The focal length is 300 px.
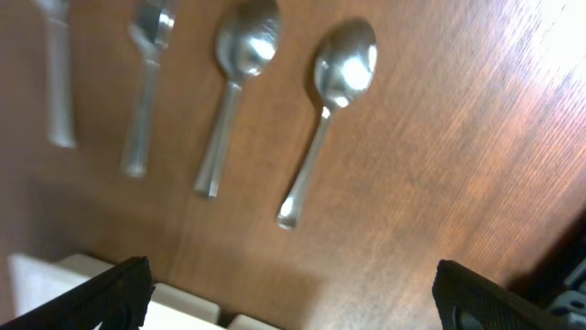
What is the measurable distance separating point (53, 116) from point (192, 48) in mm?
169

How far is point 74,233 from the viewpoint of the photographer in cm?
34.3

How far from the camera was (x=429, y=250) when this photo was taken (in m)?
0.27

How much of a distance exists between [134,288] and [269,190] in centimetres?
19.8

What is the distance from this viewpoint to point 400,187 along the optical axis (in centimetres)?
25.9

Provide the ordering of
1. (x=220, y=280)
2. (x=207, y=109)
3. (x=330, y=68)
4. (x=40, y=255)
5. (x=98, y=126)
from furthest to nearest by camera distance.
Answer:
(x=40, y=255) > (x=220, y=280) > (x=98, y=126) > (x=207, y=109) > (x=330, y=68)

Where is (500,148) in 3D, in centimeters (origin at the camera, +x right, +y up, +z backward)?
(16.6, 1.3, -23.3)

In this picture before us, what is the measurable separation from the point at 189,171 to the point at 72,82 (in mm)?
137

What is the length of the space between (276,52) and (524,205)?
241mm

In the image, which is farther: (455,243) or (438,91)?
(455,243)

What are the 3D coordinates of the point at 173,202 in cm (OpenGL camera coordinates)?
(-12.0, -3.9, -30.4)

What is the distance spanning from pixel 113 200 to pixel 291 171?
0.20 metres

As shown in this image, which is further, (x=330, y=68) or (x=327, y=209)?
(x=327, y=209)

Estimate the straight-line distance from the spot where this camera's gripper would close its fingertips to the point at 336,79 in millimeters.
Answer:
167

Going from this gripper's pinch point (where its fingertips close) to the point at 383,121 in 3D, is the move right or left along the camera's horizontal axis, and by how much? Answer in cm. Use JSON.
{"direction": "right", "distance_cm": 7.6}

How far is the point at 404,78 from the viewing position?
0.747 ft

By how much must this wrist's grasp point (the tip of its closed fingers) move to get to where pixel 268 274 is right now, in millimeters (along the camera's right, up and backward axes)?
(-23, -83, -221)

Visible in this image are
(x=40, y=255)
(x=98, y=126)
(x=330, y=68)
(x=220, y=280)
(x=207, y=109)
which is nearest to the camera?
(x=330, y=68)

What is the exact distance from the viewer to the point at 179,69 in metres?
0.26

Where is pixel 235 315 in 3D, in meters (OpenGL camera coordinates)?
(-0.064, -0.177, -0.345)

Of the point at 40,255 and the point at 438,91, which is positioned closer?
the point at 438,91

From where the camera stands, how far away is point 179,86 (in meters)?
0.26

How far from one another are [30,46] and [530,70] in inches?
16.47

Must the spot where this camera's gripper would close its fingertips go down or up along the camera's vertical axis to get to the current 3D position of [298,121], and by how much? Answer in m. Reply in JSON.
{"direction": "up", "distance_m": 0.071}

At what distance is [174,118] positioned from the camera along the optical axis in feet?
0.89

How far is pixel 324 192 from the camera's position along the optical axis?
0.27 m

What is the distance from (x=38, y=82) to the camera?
28.3 centimetres
